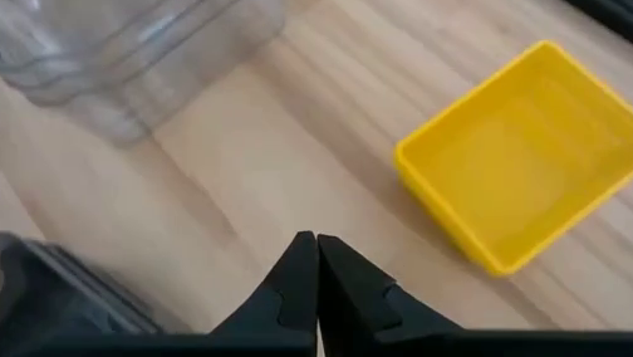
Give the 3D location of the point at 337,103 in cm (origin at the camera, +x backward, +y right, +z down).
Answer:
(-39.4, 1.9, -7.1)

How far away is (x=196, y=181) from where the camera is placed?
1.215 ft

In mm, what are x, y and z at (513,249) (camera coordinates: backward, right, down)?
(-332, 153, 56)

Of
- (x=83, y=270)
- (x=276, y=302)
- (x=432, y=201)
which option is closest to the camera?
(x=276, y=302)

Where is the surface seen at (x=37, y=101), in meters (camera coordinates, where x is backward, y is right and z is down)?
(-0.283, -0.207, -0.057)

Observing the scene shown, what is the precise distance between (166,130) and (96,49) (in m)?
0.12

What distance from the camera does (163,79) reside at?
349mm

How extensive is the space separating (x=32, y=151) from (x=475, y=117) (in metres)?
0.42

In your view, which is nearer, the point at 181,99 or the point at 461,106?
the point at 461,106

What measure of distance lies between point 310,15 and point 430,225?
0.25 m

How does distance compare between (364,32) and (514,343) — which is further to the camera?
(364,32)

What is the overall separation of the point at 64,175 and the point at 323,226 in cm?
25.8

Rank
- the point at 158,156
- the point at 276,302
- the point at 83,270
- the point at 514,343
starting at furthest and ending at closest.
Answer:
the point at 158,156 > the point at 83,270 > the point at 276,302 > the point at 514,343

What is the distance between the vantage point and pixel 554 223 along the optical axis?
0.33m

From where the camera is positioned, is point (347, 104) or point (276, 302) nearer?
point (276, 302)

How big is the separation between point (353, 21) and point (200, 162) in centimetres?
21.3

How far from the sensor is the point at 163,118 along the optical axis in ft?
1.28

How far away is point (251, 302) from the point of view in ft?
0.22

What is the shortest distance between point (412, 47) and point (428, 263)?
0.21 meters

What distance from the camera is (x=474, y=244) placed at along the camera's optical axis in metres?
0.30

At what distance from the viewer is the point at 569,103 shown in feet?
1.15

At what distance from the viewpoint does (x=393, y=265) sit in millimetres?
342

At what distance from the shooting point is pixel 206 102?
400 mm
